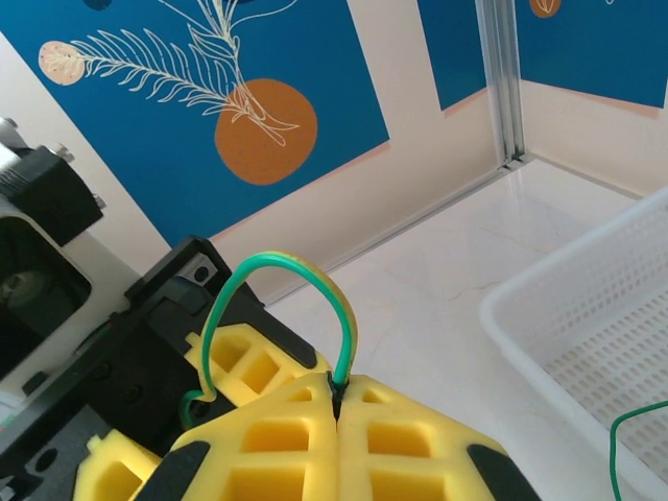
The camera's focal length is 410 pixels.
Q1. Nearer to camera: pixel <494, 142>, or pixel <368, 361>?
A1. pixel <368, 361>

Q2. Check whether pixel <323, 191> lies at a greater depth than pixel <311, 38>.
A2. Yep.

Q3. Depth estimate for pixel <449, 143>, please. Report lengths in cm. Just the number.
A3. 76.5

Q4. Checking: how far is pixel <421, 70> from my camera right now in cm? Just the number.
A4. 67.4

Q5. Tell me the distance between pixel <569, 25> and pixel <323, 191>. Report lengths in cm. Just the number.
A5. 43.4

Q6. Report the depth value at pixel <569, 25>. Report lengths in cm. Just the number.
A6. 57.0

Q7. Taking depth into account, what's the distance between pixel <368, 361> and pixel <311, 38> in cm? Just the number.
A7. 46.3

